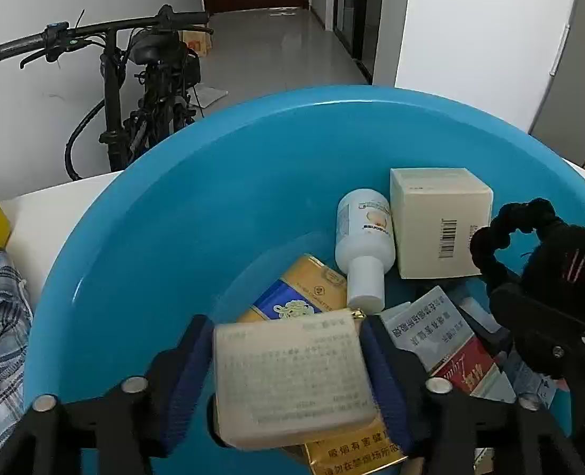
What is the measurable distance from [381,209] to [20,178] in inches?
35.86

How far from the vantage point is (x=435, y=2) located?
3.256 feet

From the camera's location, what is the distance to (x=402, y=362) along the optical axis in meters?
0.087

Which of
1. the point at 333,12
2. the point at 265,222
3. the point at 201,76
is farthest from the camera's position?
the point at 333,12

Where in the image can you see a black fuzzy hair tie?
(574,266)

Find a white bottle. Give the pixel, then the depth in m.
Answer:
[364, 229], 0.205 m

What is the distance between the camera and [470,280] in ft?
0.684

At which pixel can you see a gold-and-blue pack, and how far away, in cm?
(293,298), 20.0 cm

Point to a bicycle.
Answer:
[138,81]

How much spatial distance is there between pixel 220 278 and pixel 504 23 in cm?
165.6

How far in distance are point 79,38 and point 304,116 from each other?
1.839 feet

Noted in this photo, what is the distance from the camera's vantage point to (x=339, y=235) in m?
0.216

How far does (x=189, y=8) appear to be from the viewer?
2.464 m

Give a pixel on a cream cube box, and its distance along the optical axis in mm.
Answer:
[439, 219], 181 mm

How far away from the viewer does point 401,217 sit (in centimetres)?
19.1

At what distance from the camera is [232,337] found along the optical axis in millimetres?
112

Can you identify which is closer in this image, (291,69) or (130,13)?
(130,13)

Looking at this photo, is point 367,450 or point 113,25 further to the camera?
point 113,25

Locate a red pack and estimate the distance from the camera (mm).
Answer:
(463, 362), 140 mm

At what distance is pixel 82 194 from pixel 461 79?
5.323 ft

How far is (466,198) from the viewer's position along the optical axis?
0.570 ft

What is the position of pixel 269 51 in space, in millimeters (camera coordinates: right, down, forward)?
(-173, -1478, 2280)

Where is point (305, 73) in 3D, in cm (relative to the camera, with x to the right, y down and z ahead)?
(9.1, -111.0, 200.9)
